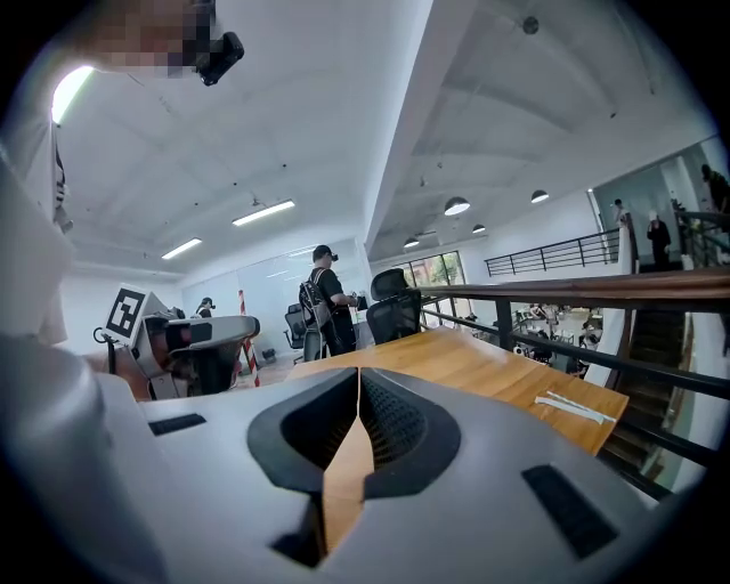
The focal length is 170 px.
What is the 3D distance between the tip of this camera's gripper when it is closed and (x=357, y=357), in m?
0.90

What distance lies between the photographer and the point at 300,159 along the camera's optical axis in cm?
258.1

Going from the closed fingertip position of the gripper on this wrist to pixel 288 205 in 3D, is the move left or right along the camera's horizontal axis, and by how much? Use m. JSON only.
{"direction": "left", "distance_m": 1.336}

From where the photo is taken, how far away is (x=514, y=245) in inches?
206.24

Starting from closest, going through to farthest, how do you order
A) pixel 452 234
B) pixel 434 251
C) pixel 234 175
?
pixel 234 175 → pixel 452 234 → pixel 434 251

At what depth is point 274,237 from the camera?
3765 mm

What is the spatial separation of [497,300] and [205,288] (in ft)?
18.42

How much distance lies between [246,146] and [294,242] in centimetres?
219.7

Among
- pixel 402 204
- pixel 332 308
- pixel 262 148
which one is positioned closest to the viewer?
pixel 332 308

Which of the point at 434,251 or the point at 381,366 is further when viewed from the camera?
the point at 434,251

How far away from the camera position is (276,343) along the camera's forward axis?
367.1cm

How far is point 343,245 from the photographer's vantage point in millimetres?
3938

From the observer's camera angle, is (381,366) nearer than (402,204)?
Yes

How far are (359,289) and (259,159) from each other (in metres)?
3.27

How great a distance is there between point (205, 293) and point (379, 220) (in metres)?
4.68

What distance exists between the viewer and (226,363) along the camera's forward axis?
6.41 inches

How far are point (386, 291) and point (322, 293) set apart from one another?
769 mm

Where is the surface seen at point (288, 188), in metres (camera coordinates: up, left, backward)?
(2.130, 1.641, -3.203)

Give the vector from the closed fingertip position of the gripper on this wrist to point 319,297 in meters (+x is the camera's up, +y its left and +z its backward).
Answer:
(-0.033, 0.433, -1.545)

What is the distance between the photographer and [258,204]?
2.34m

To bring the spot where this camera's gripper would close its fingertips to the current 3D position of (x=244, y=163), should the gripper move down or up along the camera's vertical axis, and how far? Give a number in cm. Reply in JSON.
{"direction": "up", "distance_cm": 222.1}

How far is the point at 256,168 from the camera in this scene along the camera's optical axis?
243.2cm

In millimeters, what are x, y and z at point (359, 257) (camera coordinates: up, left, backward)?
(712, 114, -3880)

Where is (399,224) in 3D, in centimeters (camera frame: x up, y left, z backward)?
(238.4, -129.5, -609.2)

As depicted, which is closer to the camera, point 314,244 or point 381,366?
point 381,366

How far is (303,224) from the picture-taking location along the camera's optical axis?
3834 mm

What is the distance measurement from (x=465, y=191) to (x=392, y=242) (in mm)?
3081
